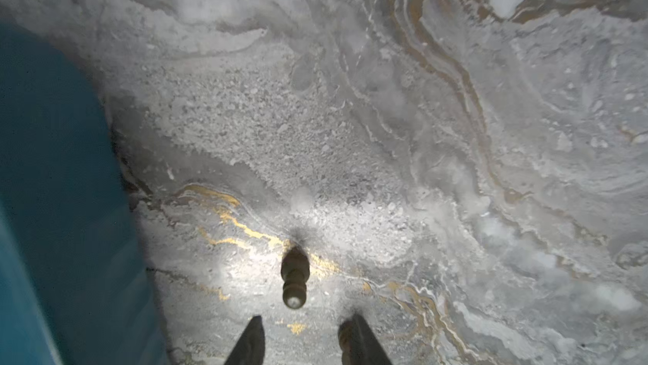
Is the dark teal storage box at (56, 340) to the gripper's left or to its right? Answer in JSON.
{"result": "left"}
